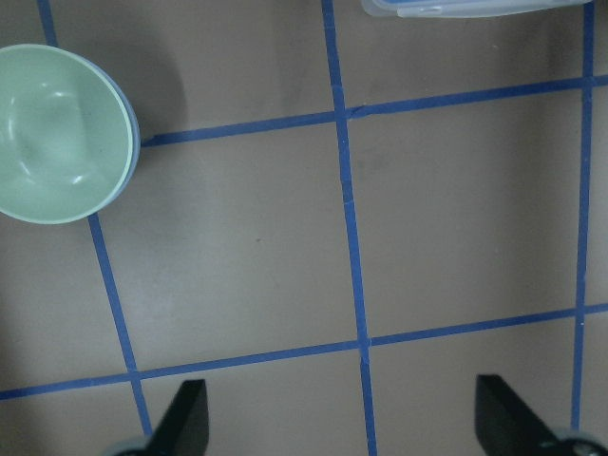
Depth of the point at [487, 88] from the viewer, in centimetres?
41.1 cm.
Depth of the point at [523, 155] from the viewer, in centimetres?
42.7 cm.
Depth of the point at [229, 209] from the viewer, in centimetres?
42.8 cm.
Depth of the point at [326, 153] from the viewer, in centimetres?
41.9 cm.
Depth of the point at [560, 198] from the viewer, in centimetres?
43.9 cm.
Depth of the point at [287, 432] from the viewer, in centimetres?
49.4 cm.
